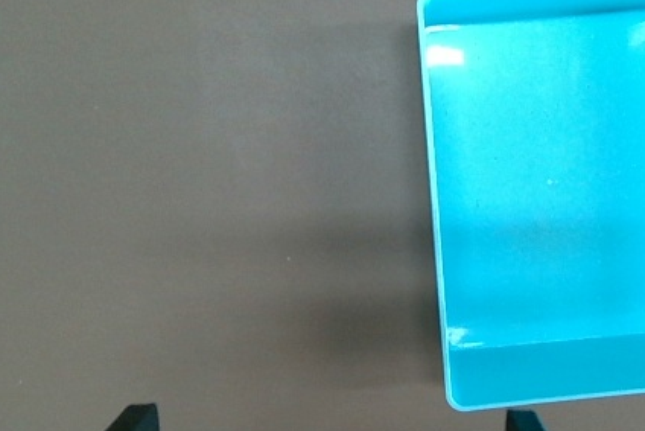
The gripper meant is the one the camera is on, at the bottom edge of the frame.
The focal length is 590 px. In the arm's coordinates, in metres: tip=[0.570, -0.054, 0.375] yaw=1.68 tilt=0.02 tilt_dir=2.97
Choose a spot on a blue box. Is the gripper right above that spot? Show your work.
Blue box: at (587, 96)
Spot straight below the gripper: (358, 234)
Offset right in the picture ≈ 0.208 m
Offset up in the picture ≈ 0.122 m
Picture right, in the arm's axes = (cos(yaw), sin(yaw)) = (cos(1.68), sin(1.68)) = (-0.109, 0.994)
Picture up, in the arm's axes = (-sin(yaw), cos(yaw)) = (-0.994, -0.109)
Move = offset right * picture right + offset up * picture up = 0.208 * (-0.109, 0.994) + 0.122 * (-0.994, -0.109) = (-0.144, 0.193) m
Target = tip + move = (0.570, -0.054) + (-0.144, 0.193) = (0.426, 0.139) m
Distance to move = sqrt((-0.144)^2 + 0.193^2) = 0.241 m
Lined up (within 0.02 m)? 0.241 >= 0.02, so no
